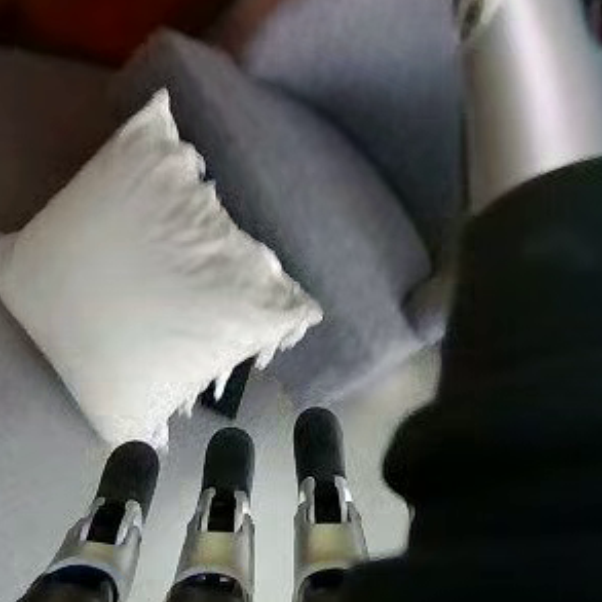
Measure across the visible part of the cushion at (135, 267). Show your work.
True size: about 34.4 cm
Edges: (72, 180), (218, 381)
Apparent size = sqrt((218 - 72)^2 + (381 - 180)^2) = 248 px
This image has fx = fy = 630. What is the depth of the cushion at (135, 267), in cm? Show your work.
Depth = focal length * true size / apparent size = 630 * 34.4 / 248 = 87.4 cm
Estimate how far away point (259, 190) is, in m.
0.90
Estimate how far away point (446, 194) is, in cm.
131.8
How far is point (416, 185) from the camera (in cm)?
135.8
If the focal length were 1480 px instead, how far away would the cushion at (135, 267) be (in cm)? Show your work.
Depth = focal length * true size / apparent size = 1480 * 34.4 / 248 = 205.3 cm
